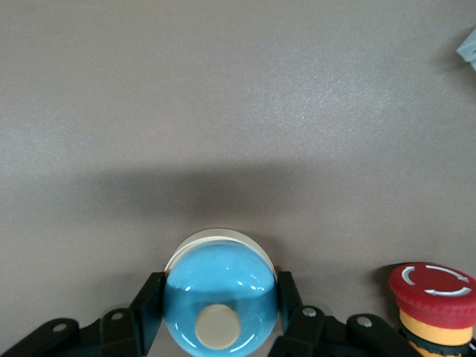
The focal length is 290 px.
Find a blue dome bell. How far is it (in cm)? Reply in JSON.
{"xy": [221, 293], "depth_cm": 12.8}
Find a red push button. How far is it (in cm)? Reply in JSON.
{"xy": [436, 301], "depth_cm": 12.0}
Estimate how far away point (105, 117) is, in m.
0.156
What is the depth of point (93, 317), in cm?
16.8
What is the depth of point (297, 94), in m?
0.147
